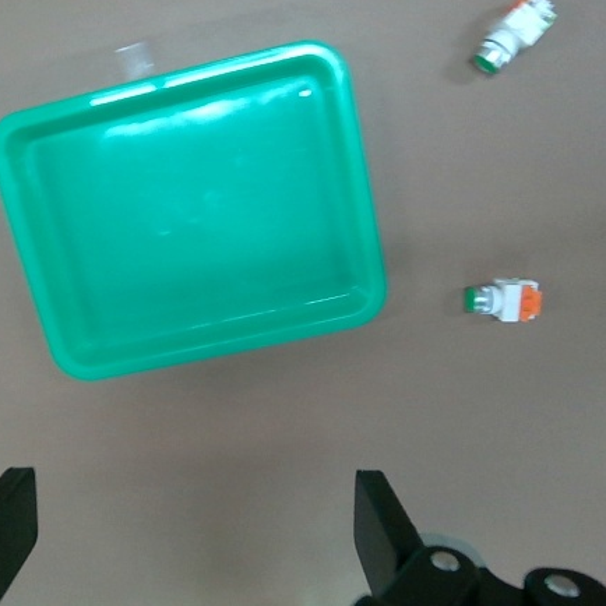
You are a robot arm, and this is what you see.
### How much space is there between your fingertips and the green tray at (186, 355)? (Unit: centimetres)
39.7

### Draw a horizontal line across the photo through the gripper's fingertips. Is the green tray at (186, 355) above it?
yes

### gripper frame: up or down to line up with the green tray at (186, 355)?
down

